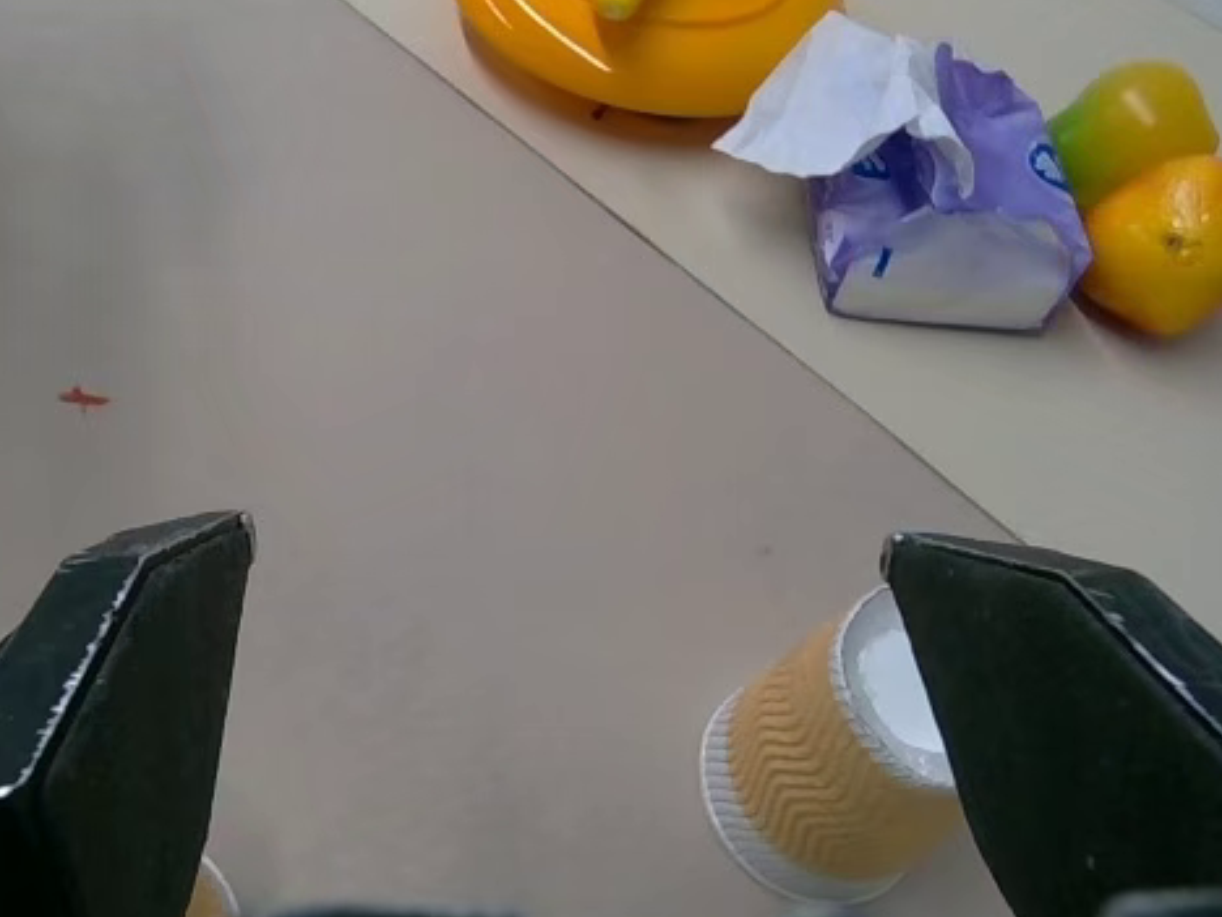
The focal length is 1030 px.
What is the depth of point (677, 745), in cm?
31.9
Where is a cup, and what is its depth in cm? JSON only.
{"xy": [823, 769], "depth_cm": 25.3}
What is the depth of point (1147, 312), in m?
0.420
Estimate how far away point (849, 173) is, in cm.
41.3
